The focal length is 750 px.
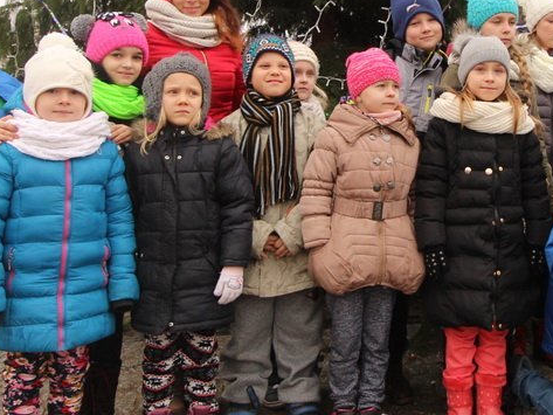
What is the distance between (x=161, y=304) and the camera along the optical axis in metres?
3.63

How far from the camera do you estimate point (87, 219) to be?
11.6 ft

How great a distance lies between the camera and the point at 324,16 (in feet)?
19.4

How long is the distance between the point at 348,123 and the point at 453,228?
75 centimetres

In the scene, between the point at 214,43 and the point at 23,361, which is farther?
the point at 214,43

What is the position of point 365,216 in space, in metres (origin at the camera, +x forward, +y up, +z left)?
(3.73, -0.05, -0.45)

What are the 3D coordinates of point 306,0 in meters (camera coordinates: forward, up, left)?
(5.90, 1.66, -0.24)

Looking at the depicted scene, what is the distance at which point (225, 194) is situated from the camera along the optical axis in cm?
367

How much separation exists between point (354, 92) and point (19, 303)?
5.96ft

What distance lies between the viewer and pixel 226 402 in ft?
14.4

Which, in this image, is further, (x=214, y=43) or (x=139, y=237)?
(x=214, y=43)

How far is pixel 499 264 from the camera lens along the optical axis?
3.54 metres

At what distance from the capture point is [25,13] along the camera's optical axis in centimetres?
588

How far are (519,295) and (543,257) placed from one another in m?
0.24

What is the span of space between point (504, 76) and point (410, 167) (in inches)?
26.1

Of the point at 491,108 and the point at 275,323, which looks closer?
the point at 491,108

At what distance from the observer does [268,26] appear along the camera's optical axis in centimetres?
613

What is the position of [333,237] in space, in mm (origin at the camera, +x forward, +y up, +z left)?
(3730, -146, -290)

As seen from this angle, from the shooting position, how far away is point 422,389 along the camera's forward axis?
14.6ft

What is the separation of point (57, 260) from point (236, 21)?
70.7 inches

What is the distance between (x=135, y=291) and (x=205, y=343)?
1.40 feet
